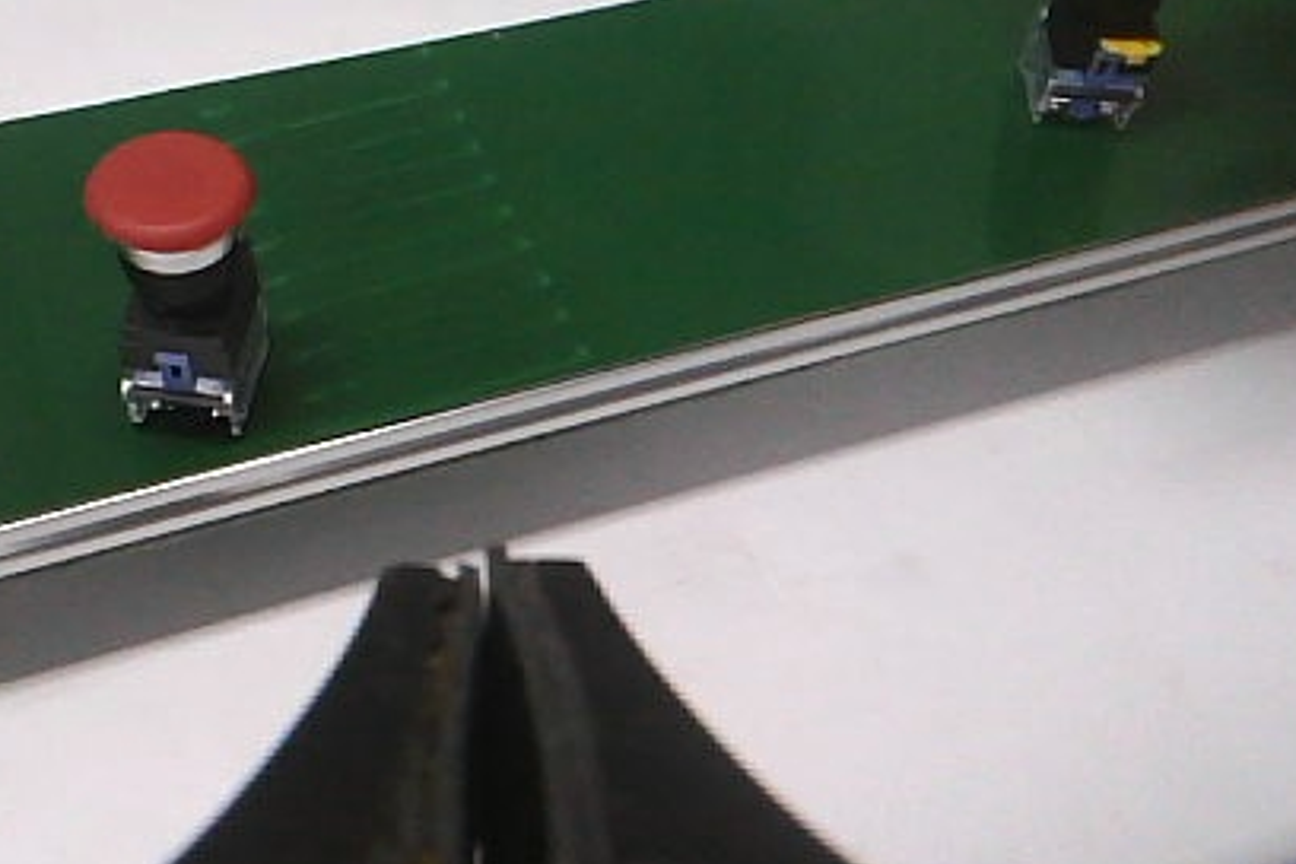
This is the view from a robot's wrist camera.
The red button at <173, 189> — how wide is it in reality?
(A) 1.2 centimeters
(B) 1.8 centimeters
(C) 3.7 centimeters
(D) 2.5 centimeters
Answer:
C
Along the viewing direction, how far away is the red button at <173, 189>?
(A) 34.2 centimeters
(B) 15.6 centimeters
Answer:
A
